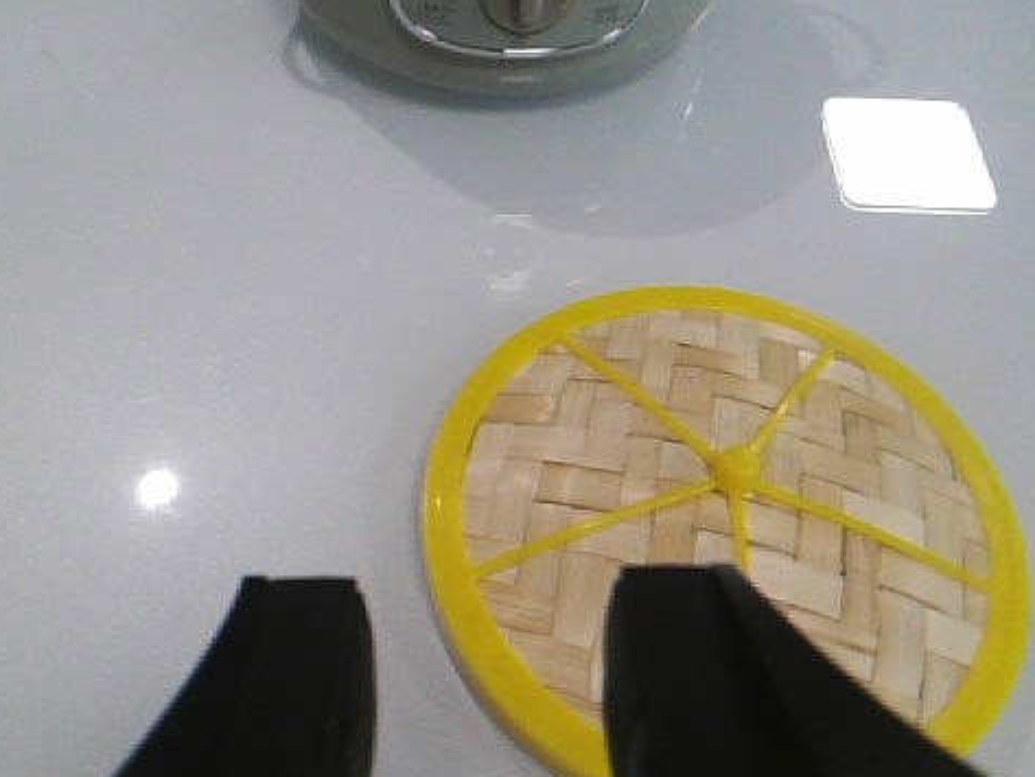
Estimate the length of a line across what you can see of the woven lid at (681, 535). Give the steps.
Physical size ~ 21.9 cm
Opposite edges: (429, 568), (1004, 493)
Size in the image = sqrt((1004 - 429)**2 + (568 - 493)**2) = 580 px
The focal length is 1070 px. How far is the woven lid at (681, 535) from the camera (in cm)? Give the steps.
Distance from the camera = focal length * physical size / size in the image = 1070 * 21.9 / 580 = 40.4 cm
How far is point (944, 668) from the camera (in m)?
0.363
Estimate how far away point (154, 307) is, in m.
0.470
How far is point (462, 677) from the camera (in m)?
0.376
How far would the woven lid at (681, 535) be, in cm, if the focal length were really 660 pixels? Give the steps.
Distance from the camera = focal length * physical size / size in the image = 660 * 21.9 / 580 = 24.9 cm
